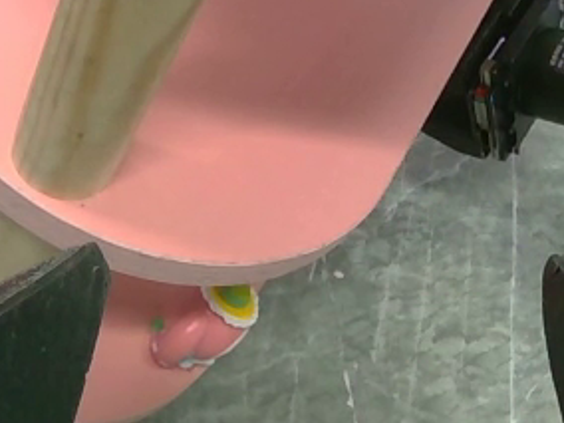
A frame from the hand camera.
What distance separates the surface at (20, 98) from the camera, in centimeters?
Maybe 23.7 centimeters.
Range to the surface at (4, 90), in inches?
Approximately 9.3 inches.
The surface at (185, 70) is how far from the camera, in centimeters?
It's about 27.0 centimeters away.
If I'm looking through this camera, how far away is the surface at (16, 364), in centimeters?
11.8 centimeters, roughly.
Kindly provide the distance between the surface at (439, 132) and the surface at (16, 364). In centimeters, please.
Just about 40.7 centimeters.
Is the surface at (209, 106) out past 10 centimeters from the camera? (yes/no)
yes
